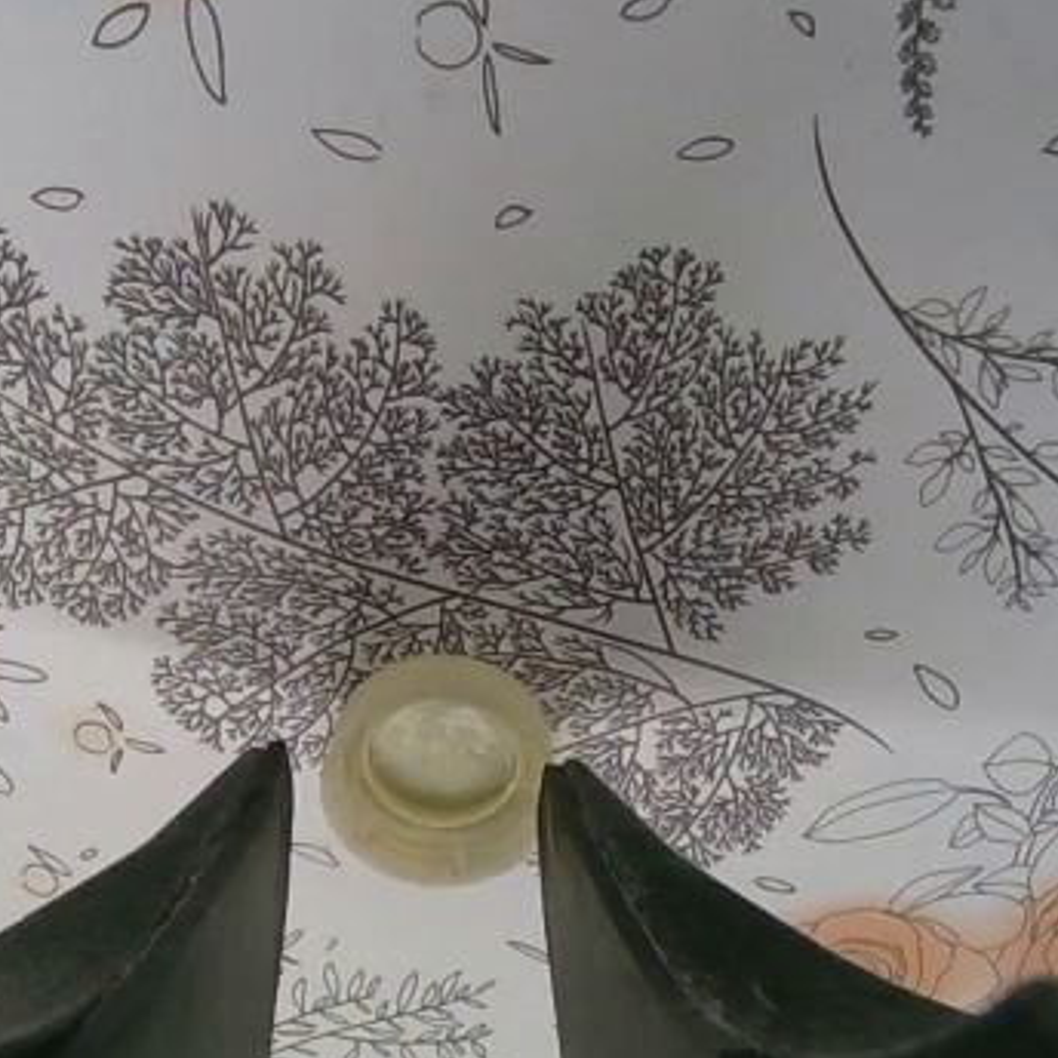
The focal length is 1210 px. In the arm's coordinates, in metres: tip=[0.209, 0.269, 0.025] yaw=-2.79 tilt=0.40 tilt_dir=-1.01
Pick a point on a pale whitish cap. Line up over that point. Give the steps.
Pale whitish cap: at (438, 755)
Going straight down, the gripper lands at: (419, 745)
Offset right in the image ≈ 0.002 m
Offset up in the image ≈ -0.001 m
Image right, in the arm's axes = (cos(yaw), sin(yaw)) = (cos(-2.79), sin(-2.79)) = (-0.939, -0.344)
Image up, in the arm's axes = (-sin(yaw), cos(yaw)) = (0.344, -0.939)
Move = offset right × image right + offset up × image up = 0.002 × (-0.939, -0.344) + (-0.001) × (0.344, -0.939) = (-0.002, 0.000) m
New position = tip + move = (0.209, 0.269) + (-0.002, 0.000) = (0.207, 0.269) m
Length of the move = √((-0.002)² + 0.000²) = 0.002 m
Lined up already (within 0.02 m)? 0.002 < 0.02, so yes
